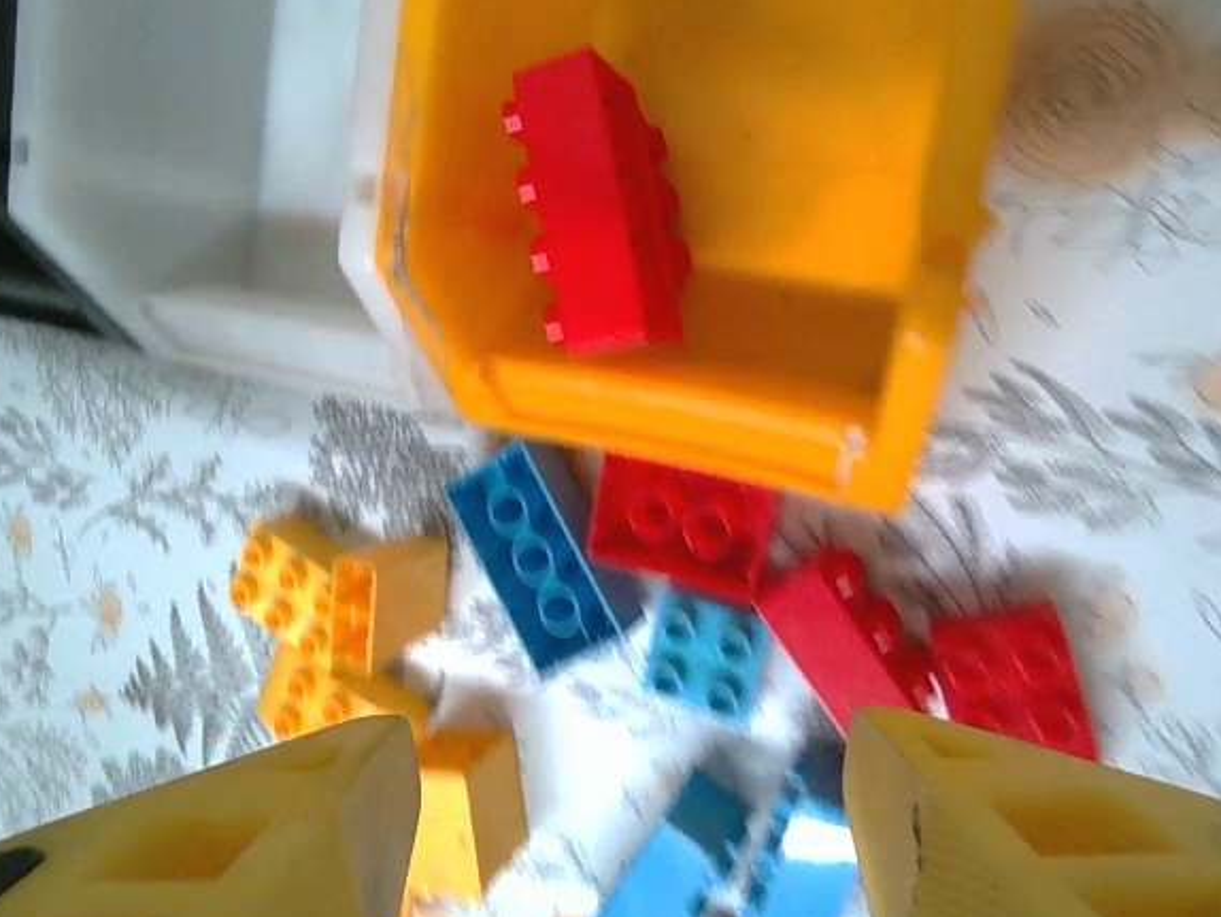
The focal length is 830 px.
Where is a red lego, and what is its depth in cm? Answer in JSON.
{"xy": [611, 258], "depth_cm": 17.8}
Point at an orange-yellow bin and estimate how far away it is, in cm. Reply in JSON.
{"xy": [815, 62], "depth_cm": 22.0}
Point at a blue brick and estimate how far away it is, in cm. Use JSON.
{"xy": [522, 509], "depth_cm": 24.8}
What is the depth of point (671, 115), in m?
0.234
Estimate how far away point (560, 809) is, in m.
0.271
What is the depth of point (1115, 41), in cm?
19.7
